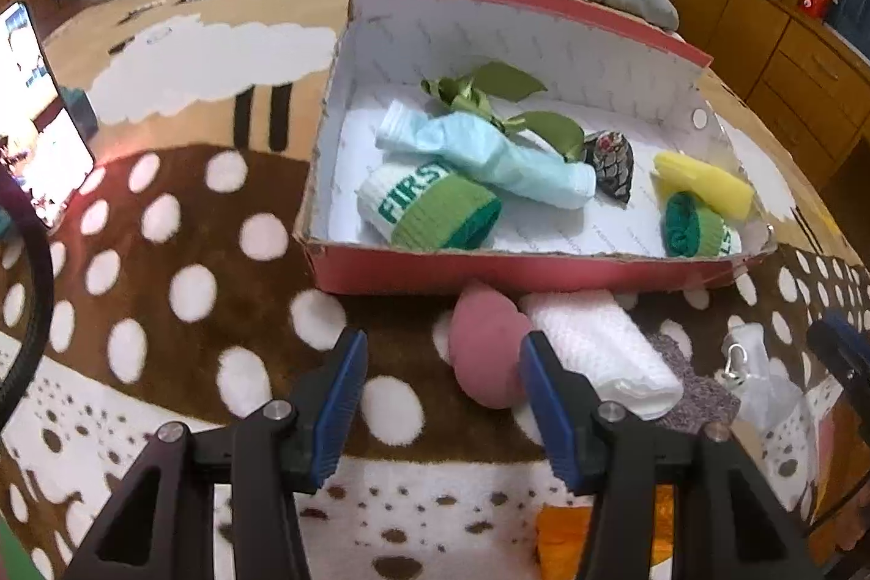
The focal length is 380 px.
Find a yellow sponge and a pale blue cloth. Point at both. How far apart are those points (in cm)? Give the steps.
Yellow sponge: pixel (723, 192), depth ≈ 18.3 cm
Pale blue cloth: pixel (457, 137), depth ≈ 16.7 cm
Difference in the image plane ≈ 16.9 cm
Depth difference = 18.3 - 16.7 = 1.6 cm
Distance = √(difference in the image plane² + depth difference²) = √(16.9² + 1.6²) = 17.0 cm
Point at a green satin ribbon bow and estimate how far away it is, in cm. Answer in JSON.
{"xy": [464, 93], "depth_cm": 21.9}
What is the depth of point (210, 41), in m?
0.312
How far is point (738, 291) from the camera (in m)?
0.211
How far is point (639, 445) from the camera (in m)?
0.062
